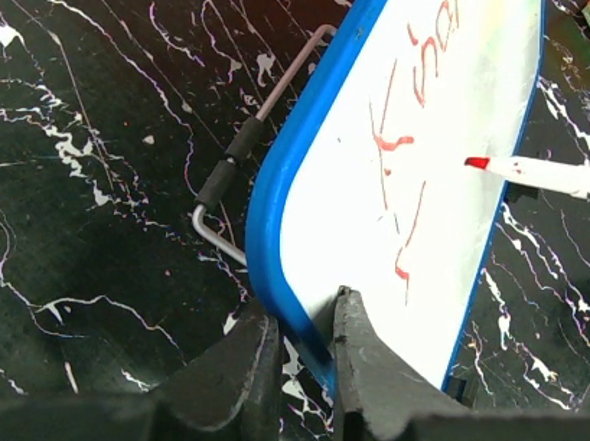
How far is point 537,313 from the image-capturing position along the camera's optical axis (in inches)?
13.97

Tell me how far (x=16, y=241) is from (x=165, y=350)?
0.246 feet

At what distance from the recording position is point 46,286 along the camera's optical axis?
227 millimetres

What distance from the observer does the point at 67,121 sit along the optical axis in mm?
249

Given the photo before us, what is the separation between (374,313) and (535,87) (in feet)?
1.035

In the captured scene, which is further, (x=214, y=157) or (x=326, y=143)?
(x=214, y=157)

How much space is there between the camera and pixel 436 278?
0.232 meters

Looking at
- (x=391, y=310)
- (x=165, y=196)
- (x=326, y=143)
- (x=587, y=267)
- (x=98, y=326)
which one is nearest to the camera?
(x=326, y=143)

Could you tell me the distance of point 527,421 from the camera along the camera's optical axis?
1.31 inches

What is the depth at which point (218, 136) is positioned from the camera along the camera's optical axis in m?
0.282

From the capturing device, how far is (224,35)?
0.300 m

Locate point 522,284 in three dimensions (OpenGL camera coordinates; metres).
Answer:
(0.147, -0.041, -0.356)

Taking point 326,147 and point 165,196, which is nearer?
point 326,147

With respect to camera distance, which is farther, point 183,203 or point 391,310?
point 183,203

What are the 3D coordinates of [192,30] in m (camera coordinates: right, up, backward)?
(-0.053, 0.098, -0.292)

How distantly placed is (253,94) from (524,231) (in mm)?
203

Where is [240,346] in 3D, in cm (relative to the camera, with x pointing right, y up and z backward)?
(-1.0, -2.3, -10.4)

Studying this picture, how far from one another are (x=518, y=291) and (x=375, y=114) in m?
0.254

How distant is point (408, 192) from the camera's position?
0.583 ft

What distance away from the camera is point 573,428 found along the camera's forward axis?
0.108ft

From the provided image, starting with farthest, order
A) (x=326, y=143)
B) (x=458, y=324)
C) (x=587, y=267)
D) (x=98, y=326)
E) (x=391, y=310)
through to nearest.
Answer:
1. (x=587, y=267)
2. (x=458, y=324)
3. (x=98, y=326)
4. (x=391, y=310)
5. (x=326, y=143)

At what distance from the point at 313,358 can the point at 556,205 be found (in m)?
0.323

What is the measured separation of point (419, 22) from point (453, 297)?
154mm
